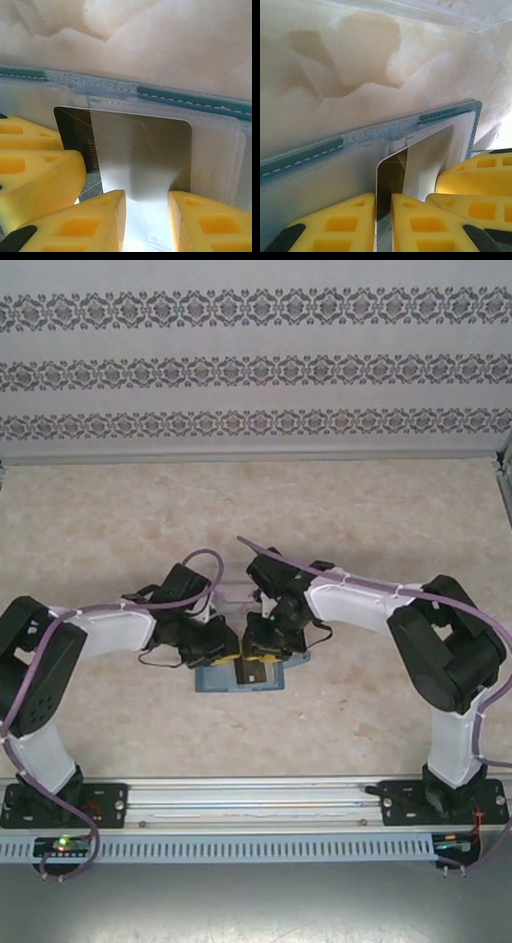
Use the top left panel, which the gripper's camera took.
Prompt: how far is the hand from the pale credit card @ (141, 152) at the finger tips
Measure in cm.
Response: 2.1 cm.

